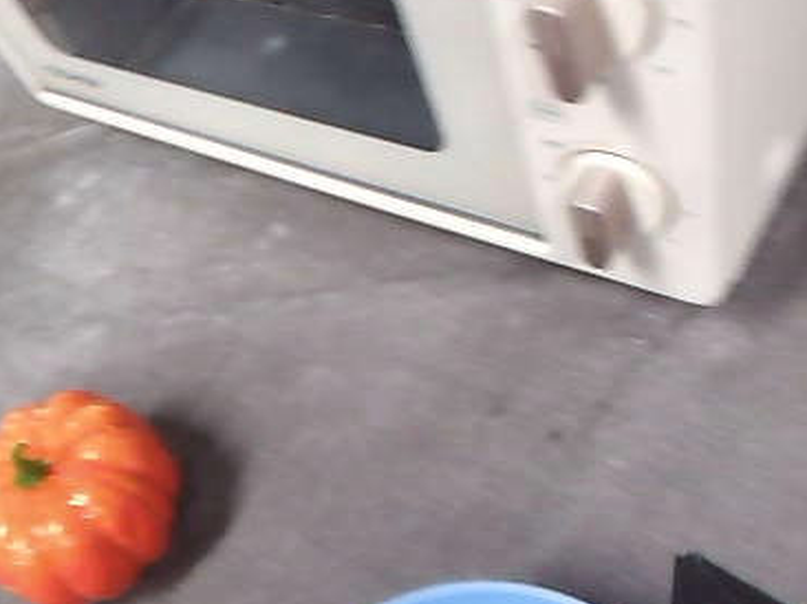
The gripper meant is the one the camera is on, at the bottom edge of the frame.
> Tell the distance of the fingers tips to the pumpkin. No need to be exact.
around 25 cm
